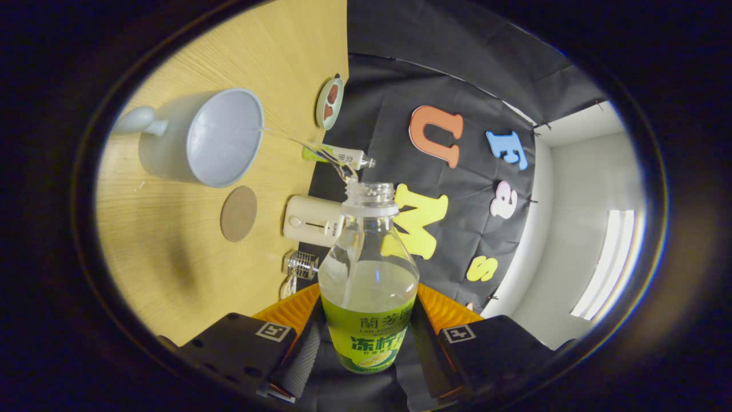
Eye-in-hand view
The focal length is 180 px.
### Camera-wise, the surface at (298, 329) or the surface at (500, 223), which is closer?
The surface at (298, 329).

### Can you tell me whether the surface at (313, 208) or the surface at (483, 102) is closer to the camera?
The surface at (313, 208).

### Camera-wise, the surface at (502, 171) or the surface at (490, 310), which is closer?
The surface at (502, 171).

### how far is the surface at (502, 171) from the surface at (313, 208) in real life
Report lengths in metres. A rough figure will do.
Approx. 1.01 metres.

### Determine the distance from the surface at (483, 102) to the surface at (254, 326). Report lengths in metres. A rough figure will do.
Approx. 1.24 metres.

